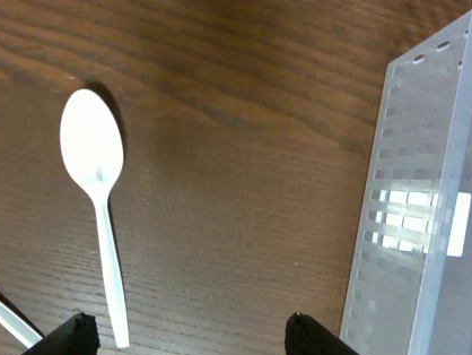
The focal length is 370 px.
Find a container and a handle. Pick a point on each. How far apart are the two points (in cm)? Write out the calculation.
Container: pixel (445, 322), depth ≈ 26.5 cm
Handle: pixel (108, 253), depth ≈ 24.3 cm
Difference in the image plane ≈ 24.6 cm
Depth difference = 26.5 - 24.3 = 2.2 cm
Total distance = sqrt(difference in the image plane^2 + depth difference^2) = sqrt(24.6^2 + 2.2^2) = 24.7 cm
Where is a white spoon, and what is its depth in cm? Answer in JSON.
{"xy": [90, 141], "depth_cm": 23.0}
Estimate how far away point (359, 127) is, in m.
0.25
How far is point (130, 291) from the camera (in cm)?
24.7
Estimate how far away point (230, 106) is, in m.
0.24
